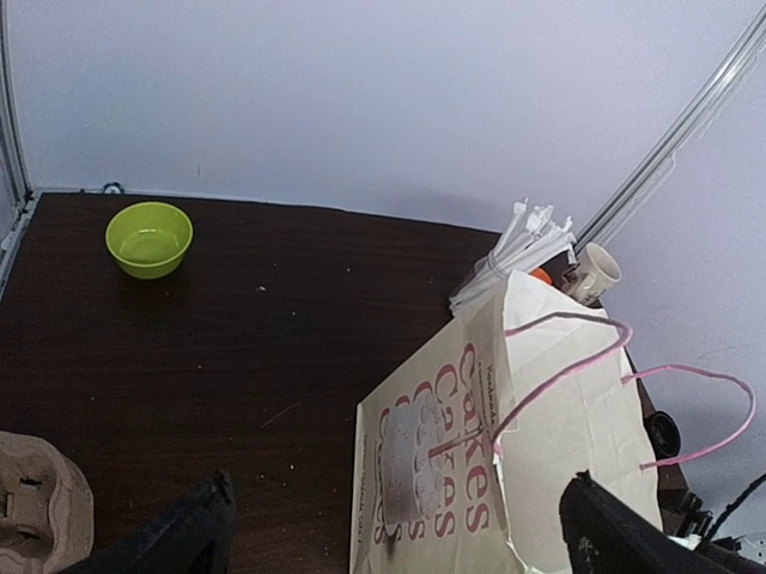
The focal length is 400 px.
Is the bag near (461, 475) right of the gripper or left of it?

Right, no doubt.

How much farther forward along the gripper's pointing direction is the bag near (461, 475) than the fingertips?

It's 104 millimeters.

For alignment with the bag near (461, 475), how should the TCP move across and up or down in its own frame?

Move the gripper 39 millimeters right and 113 millimeters down.

